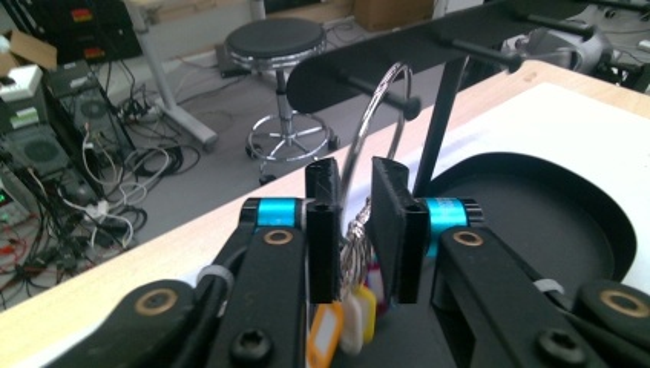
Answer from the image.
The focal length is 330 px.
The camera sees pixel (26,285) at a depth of 103.2 cm.
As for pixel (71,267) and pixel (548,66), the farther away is pixel (71,267).
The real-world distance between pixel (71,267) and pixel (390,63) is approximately 127.4 cm.
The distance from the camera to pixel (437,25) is 16.2 cm.
